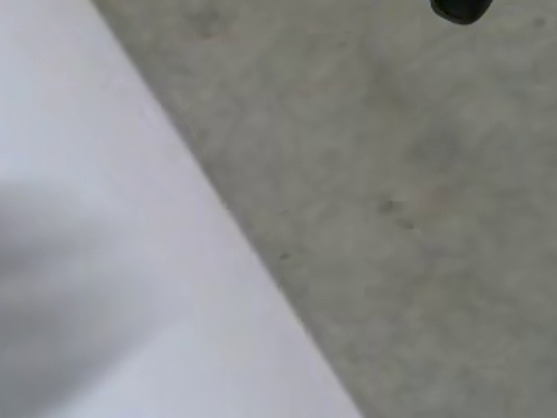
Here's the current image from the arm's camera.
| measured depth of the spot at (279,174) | 54.7 cm |
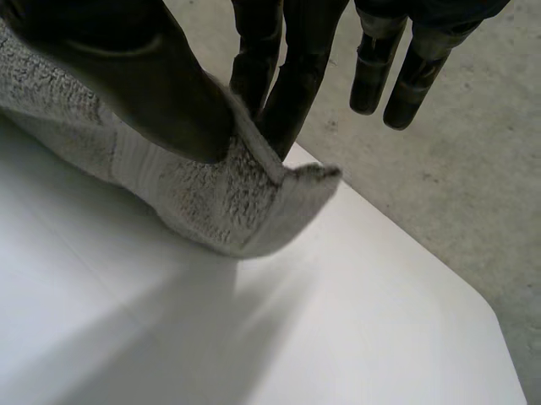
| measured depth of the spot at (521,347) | 60.7 cm |
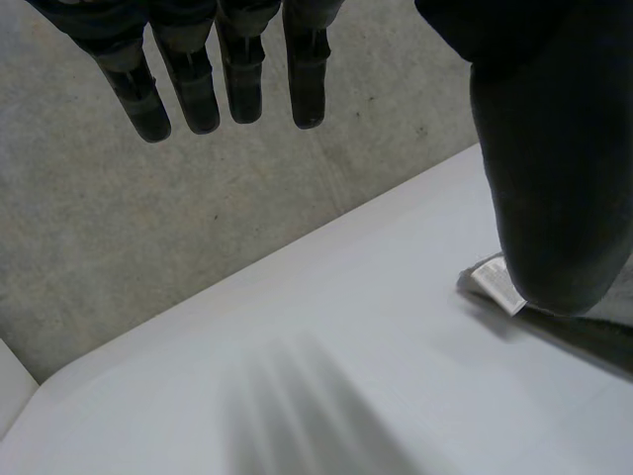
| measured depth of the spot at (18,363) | 56.9 cm |
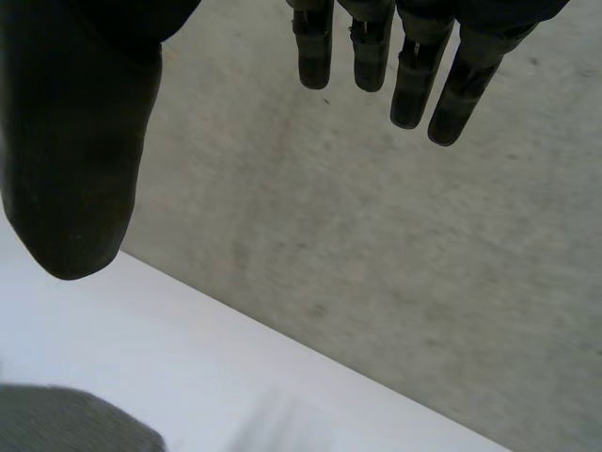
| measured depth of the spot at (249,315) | 71.3 cm |
